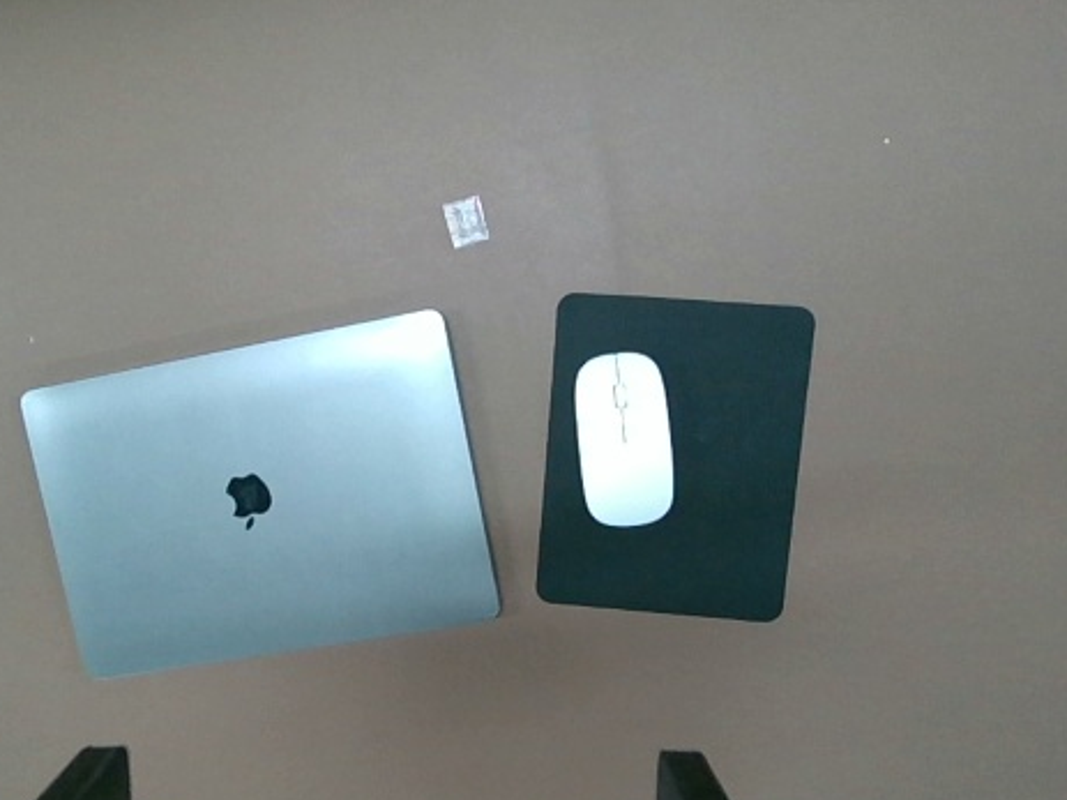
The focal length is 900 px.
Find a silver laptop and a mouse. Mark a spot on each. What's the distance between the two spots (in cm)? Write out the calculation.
Silver laptop: at (263, 499), depth ≈ 60.3 cm
Mouse: at (625, 457), depth ≈ 58.1 cm
Offset across the image ≈ 24.1 cm
Depth offset = 60.3 - 58.1 = 2.2 cm
Straight-line distance = sqrt(offset across the image^2 + depth offset^2) = sqrt(24.1^2 + 2.2^2) = 24.2 cm
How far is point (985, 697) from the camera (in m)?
0.58
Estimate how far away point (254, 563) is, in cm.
61.0
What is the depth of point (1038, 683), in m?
0.57
